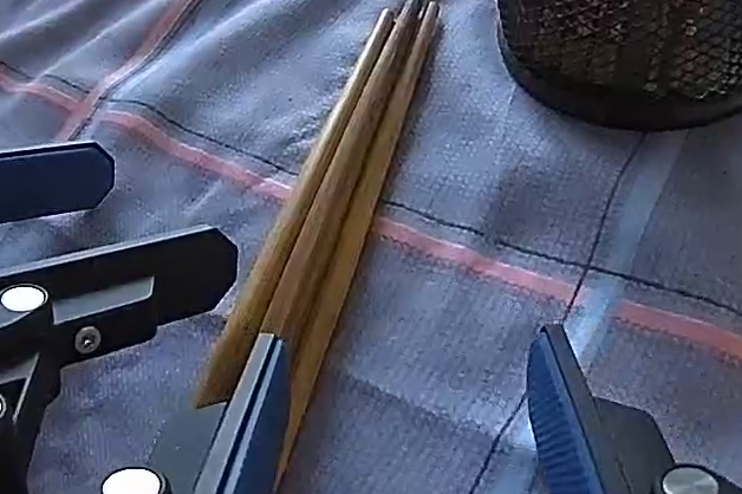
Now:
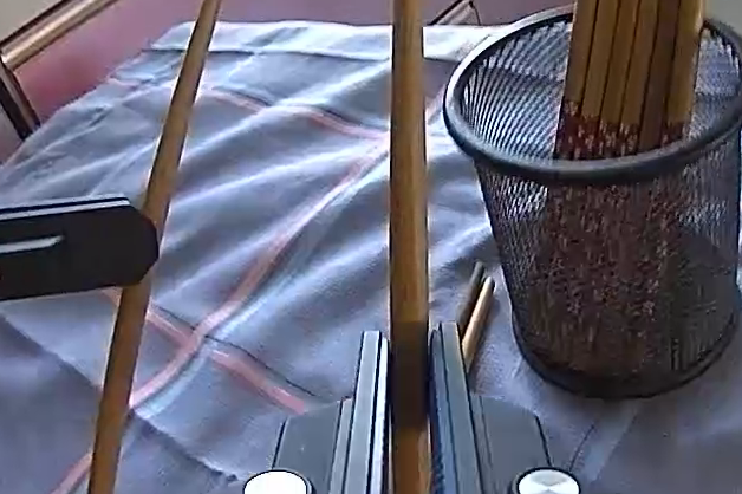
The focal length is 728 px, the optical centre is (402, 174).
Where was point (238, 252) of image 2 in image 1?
[146, 5]
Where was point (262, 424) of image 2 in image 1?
[172, 186]
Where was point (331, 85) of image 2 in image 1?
out of view
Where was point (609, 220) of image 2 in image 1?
out of view
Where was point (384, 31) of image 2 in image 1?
out of view
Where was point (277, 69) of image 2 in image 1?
out of view
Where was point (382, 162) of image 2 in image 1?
out of view
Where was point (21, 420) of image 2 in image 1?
out of view
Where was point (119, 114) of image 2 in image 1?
out of view
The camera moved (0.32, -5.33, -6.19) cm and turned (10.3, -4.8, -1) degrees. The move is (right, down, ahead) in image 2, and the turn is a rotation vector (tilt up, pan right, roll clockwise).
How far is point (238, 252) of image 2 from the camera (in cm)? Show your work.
Same point in image 1: (146, 5)
Lens distortion: too large to triangulate
Estimated depth ≈ 33.0 cm
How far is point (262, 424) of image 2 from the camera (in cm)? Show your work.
Same point in image 1: (172, 186)
Lens distortion: too large to triangulate
Estimated depth ≈ 25.0 cm
